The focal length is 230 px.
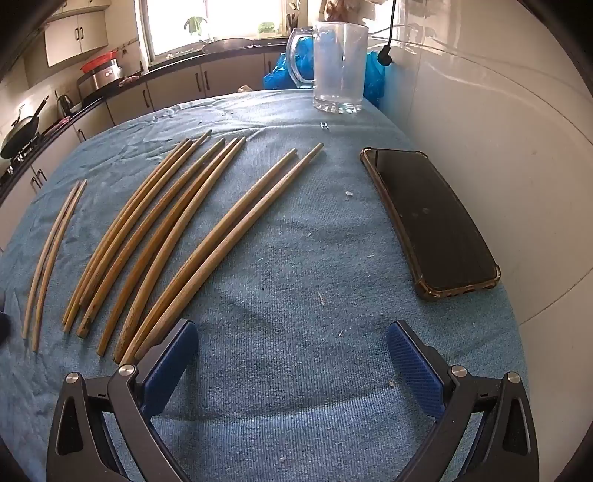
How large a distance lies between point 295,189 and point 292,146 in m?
0.074

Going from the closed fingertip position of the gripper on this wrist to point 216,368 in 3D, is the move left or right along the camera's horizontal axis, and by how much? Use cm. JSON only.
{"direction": "left", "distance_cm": 3.9}

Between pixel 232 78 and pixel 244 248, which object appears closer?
pixel 244 248

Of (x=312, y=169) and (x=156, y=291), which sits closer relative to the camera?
(x=156, y=291)

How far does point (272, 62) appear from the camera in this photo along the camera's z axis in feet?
2.966

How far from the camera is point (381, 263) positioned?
136mm

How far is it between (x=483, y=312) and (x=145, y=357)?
0.634 ft

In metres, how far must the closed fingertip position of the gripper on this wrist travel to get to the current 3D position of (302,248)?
0.044

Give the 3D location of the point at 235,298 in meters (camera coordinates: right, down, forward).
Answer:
(-0.032, 0.024, 0.123)

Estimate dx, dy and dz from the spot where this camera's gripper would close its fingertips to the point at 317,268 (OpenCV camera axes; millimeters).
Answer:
(13, -29, 6)

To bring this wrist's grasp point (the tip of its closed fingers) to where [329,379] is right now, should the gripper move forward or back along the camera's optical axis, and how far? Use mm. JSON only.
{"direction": "back", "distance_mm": 31}

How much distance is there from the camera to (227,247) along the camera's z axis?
14.0cm

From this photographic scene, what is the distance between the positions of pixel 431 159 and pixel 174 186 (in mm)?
422

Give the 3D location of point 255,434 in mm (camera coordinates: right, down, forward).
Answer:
(-17, 83, 81)

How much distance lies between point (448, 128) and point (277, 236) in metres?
0.359

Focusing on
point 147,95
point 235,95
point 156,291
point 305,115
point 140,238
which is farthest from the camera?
point 147,95

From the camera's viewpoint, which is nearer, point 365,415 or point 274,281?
point 365,415

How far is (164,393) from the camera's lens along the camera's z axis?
0.223 ft

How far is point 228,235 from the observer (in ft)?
0.475

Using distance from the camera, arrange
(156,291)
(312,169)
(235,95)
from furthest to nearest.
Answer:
(235,95)
(312,169)
(156,291)

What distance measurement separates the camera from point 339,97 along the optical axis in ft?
0.892

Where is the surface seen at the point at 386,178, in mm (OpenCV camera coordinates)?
(81, -67, 176)

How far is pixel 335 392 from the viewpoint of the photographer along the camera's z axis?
9.3cm

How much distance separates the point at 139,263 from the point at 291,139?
19.4 centimetres

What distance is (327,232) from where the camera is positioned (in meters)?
0.151

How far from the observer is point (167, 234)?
0.151 metres

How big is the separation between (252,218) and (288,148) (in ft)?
0.349
